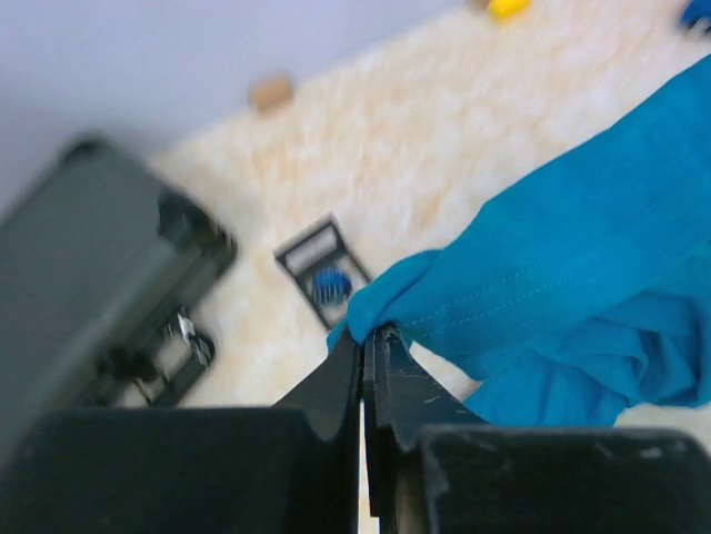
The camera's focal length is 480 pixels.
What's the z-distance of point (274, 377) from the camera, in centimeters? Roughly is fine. 50 centimeters
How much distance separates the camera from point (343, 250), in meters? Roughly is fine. 0.53 meters
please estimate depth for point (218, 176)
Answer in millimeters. 608 millimeters
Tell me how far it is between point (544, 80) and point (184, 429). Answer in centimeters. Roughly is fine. 63 centimeters
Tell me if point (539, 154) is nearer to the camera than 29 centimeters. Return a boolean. False
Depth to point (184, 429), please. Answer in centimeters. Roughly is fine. 3 centimeters
